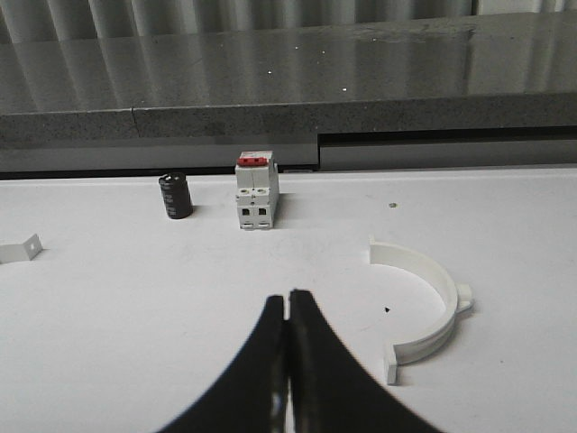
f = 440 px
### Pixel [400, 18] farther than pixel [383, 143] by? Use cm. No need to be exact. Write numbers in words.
forty-five centimetres

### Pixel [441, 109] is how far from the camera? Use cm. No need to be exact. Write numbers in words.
fifty-one centimetres

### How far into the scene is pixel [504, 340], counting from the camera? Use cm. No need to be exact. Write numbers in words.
thirty-two centimetres

